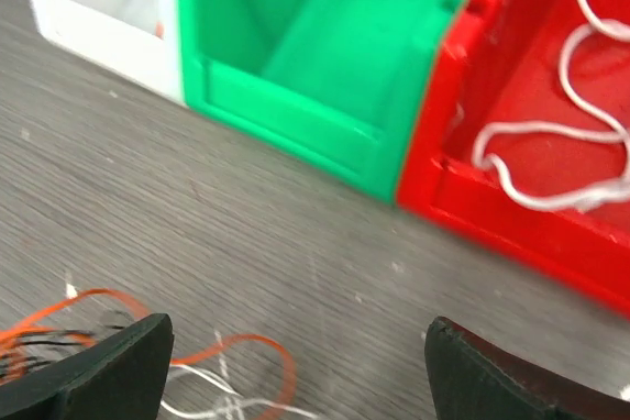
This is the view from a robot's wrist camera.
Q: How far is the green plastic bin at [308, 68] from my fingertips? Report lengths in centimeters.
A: Approx. 16.6 cm
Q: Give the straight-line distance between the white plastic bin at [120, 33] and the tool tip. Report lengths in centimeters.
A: Approx. 19.4 cm
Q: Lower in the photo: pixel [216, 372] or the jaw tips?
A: Pixel [216, 372]
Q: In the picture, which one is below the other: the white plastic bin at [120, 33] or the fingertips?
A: The fingertips
